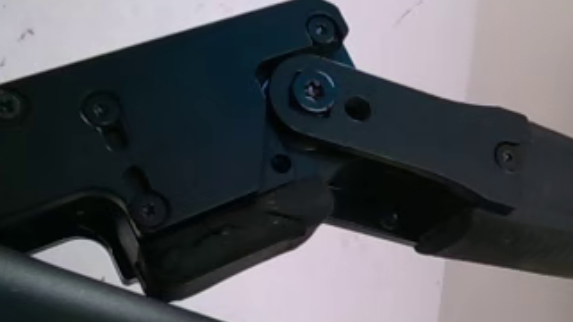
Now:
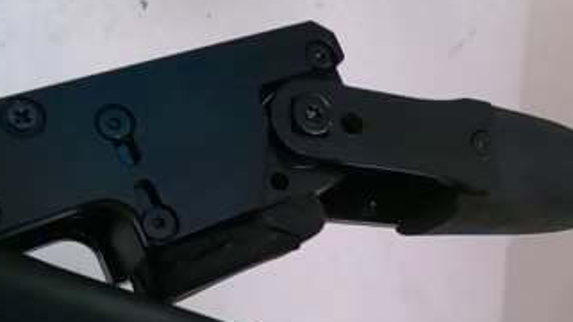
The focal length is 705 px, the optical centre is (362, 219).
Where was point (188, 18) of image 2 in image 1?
out of view
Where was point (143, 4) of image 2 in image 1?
out of view
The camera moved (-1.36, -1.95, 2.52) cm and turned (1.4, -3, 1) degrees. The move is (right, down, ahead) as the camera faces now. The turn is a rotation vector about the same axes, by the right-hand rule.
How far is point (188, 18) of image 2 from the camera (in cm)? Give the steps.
In image 1: out of view, so can't triangulate
Depth ≈ 25.4 cm
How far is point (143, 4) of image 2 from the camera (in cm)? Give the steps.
In image 1: out of view, so can't triangulate
Depth ≈ 23.3 cm
